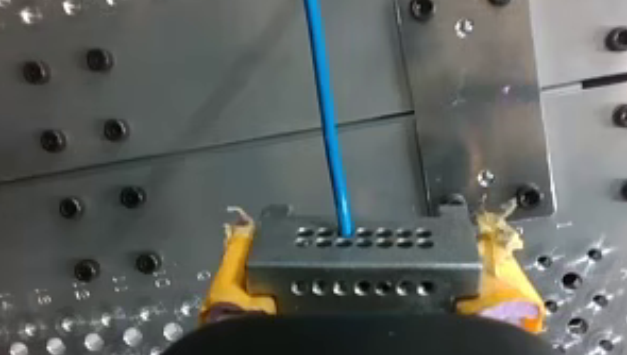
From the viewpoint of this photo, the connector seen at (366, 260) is 12 cm away.
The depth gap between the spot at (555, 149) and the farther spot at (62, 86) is 4 cm.
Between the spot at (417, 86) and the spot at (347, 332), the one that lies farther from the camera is the spot at (417, 86).
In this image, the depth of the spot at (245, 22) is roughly 28 cm.
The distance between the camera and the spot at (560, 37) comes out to 25 cm.
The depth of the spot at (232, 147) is 28 cm.
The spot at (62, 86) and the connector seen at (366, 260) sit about 22 cm from each other.
